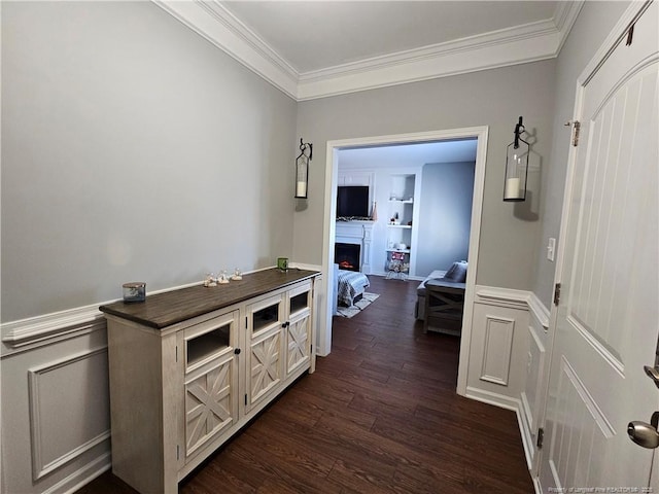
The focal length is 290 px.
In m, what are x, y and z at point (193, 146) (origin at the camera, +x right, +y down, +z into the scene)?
(-0.89, -0.65, 1.87)

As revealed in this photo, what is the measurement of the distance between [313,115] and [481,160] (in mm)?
1558

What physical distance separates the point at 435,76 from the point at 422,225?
4.47 metres

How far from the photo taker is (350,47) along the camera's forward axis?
226cm

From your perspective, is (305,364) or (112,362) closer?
(112,362)

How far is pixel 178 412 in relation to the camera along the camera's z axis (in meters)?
1.37

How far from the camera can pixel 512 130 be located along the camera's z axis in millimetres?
2072

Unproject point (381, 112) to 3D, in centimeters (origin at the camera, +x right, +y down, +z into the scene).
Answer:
(45, -117, 248)

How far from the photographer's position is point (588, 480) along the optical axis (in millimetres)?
974

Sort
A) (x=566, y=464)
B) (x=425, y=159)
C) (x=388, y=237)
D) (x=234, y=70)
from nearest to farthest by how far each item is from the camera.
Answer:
(x=566, y=464) < (x=234, y=70) < (x=425, y=159) < (x=388, y=237)

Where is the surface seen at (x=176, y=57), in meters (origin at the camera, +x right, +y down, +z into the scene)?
(-0.92, -1.14, 1.72)

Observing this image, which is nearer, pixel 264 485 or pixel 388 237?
pixel 264 485

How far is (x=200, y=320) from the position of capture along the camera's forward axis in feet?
4.75

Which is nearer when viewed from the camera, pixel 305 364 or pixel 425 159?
pixel 305 364

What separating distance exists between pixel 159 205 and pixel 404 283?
5.42 metres

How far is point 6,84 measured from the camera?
1.11m

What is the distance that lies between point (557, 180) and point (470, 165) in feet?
15.7

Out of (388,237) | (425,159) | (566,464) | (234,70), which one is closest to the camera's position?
(566,464)

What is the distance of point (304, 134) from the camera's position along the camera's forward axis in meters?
2.82

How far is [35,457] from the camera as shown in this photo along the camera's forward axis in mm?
1284

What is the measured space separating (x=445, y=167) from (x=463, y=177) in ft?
1.47

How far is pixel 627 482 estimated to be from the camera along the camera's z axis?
0.76m

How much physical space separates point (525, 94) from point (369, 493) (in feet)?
8.85
